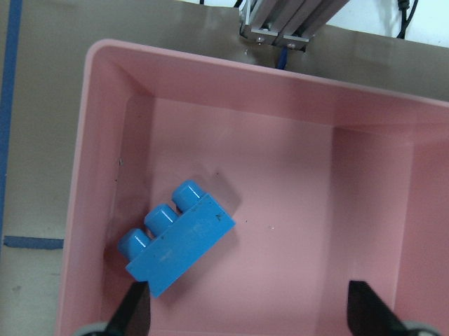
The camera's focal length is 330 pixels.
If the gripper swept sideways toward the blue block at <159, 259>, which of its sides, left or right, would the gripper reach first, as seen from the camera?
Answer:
right
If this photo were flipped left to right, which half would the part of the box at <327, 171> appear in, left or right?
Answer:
left
